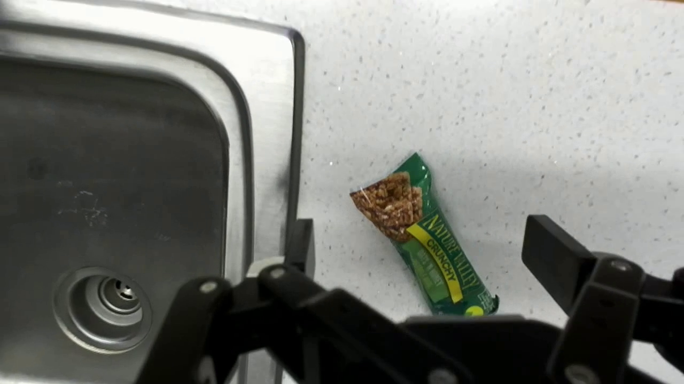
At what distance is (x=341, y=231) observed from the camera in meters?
0.283

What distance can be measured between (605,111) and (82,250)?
511 mm

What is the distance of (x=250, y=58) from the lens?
0.812 feet

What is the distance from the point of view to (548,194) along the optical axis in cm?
27.2

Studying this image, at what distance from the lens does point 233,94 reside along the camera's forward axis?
0.837ft

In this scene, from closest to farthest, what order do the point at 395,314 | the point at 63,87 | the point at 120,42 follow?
the point at 120,42
the point at 395,314
the point at 63,87

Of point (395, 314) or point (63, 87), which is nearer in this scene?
point (395, 314)

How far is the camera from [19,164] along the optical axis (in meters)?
0.403

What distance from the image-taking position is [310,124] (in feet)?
0.856

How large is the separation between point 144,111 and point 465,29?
1.010 feet

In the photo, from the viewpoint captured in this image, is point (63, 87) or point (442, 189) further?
point (63, 87)

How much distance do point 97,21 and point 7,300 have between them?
0.399 metres

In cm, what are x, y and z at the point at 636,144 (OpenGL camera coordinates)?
(19.5, 2.9, -26.1)

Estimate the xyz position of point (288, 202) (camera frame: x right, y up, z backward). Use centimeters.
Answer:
(-4.0, -1.0, -27.5)

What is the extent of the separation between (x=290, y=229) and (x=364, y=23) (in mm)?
147

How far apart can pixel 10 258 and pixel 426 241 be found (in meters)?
0.469

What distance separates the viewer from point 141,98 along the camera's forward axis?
38.0cm

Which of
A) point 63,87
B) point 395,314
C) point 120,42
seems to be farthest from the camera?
point 63,87

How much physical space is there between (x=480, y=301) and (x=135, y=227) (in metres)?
0.357

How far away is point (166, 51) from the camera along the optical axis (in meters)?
0.249

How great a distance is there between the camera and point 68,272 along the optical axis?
0.445 m

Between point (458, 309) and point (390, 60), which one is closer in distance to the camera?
point (390, 60)

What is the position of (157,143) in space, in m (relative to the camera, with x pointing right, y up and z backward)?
(-0.189, 0.045, -0.394)
